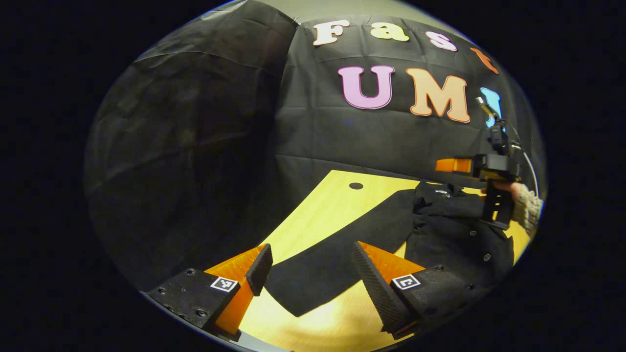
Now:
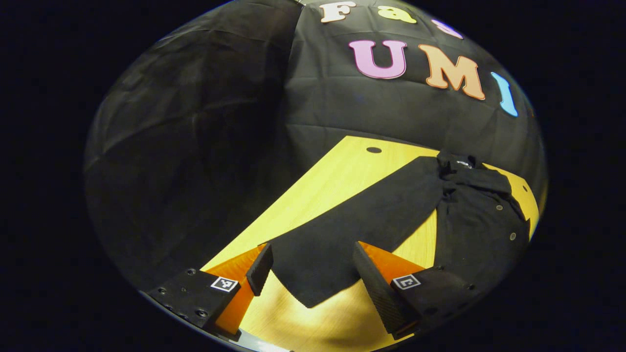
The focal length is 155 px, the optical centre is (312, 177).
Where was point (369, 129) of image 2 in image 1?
[354, 161]
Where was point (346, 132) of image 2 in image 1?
[332, 165]
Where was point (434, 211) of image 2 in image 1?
[404, 244]
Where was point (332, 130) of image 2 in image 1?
[319, 163]
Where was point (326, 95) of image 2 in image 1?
[314, 127]
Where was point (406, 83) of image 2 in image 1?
[390, 113]
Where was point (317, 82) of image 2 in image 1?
[306, 112]
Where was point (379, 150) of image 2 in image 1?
[361, 186]
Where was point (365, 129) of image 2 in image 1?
[350, 161]
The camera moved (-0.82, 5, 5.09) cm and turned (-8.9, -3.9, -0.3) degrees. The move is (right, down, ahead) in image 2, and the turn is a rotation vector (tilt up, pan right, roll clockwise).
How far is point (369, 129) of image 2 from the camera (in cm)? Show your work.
In image 1: (354, 161)
Lens distortion: too large to triangulate
Estimated depth ~ 69.6 cm
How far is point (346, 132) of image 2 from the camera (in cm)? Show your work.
In image 1: (332, 165)
Lens distortion: too large to triangulate
Estimated depth ~ 76.6 cm
